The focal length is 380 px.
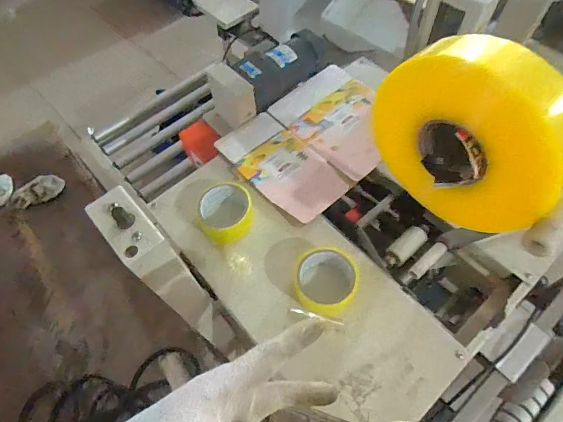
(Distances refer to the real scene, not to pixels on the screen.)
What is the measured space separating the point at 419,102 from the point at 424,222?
0.263 meters

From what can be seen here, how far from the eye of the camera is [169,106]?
1.168 m

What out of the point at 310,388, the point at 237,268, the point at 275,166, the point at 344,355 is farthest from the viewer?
the point at 275,166

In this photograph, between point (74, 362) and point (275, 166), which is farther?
point (74, 362)

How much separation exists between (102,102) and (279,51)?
4.951ft

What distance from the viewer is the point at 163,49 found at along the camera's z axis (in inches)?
84.63

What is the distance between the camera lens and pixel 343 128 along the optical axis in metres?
0.735

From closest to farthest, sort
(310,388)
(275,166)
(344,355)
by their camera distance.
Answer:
(310,388) → (344,355) → (275,166)

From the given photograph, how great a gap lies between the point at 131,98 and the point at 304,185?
161.9 centimetres

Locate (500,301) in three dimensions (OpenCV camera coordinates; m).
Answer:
(0.331, 0.137, 0.577)

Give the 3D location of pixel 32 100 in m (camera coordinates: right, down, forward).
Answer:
(-1.286, -0.573, 1.972)

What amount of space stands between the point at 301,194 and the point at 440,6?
39.7cm

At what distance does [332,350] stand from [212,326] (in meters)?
0.256

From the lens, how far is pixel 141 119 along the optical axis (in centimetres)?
117.8

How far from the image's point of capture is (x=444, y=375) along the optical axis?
52.1cm

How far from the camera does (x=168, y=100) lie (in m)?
1.166

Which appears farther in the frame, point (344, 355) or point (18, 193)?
point (18, 193)

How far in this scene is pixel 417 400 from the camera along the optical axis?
0.507 metres

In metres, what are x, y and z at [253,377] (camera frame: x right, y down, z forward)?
(-0.019, 0.117, 0.269)

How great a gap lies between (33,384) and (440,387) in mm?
838

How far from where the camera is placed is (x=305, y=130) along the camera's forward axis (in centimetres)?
74.1

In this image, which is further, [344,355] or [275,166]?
[275,166]

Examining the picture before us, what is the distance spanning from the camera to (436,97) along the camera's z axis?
0.412 meters
